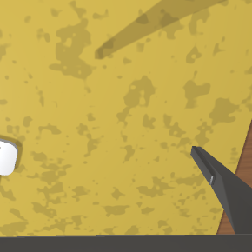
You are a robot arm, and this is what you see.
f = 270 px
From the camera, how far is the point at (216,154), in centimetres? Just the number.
19.1
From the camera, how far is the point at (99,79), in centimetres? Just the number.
15.8
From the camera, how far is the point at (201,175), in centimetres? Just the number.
19.8
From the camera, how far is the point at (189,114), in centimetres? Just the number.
17.5
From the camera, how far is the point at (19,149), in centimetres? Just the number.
17.2
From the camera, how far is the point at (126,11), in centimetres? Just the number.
14.4
